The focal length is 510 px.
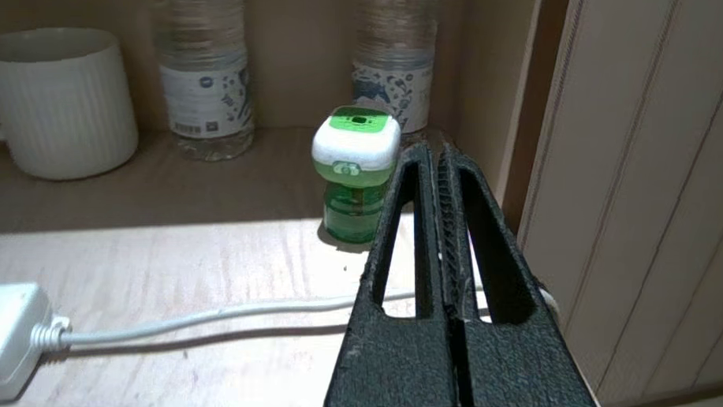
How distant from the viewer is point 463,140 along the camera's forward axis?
0.438m

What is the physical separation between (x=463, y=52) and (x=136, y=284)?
0.302 metres

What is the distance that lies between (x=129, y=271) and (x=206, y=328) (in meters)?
0.077

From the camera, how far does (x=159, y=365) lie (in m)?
0.267

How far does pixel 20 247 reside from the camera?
1.139ft

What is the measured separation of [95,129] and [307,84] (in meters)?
0.173

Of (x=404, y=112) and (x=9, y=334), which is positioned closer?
(x=9, y=334)

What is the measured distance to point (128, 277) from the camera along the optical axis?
32.5 cm

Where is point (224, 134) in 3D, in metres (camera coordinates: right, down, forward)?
(-0.110, -0.056, 0.418)

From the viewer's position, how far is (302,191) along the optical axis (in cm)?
40.0

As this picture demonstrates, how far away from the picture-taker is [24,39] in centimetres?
40.9

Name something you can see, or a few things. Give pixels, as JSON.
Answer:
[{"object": "panelled wall", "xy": [713, 132]}]

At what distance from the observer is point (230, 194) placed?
39.7 centimetres

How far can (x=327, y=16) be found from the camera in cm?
42.3

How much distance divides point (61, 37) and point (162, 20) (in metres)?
0.113

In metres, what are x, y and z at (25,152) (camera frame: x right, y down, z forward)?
(-0.249, -0.038, 0.391)

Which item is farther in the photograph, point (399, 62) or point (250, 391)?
point (399, 62)

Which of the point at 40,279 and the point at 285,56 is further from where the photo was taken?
the point at 285,56
